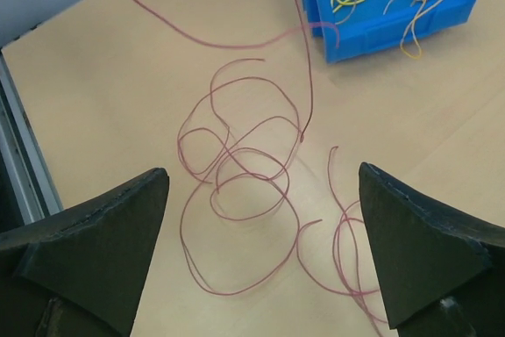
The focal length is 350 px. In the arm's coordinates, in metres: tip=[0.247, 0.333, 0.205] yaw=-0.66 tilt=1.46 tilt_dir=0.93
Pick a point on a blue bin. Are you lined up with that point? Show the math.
Blue bin: pixel (387, 34)
Where the gripper would land if it went straight down: (302, 263)
Offset right in the image: about 0.100 m
Offset up in the image: about 0.200 m
Image right, in the arm's axes = (cos(yaw), sin(yaw)) = (cos(-0.66), sin(-0.66)) = (0.790, -0.613)
Image up, in the arm's axes = (-sin(yaw), cos(yaw)) = (0.613, 0.790)
Move = offset right * image right + offset up * image up = 0.100 * (0.790, -0.613) + 0.200 * (0.613, 0.790) = (0.202, 0.097) m
Goal = tip + move = (0.247, 0.333) + (0.202, 0.097) = (0.449, 0.430) m
Distance to move = sqrt(0.202^2 + 0.097^2) = 0.224 m
Lined up (within 0.02 m)? 0.224 >= 0.02, so no
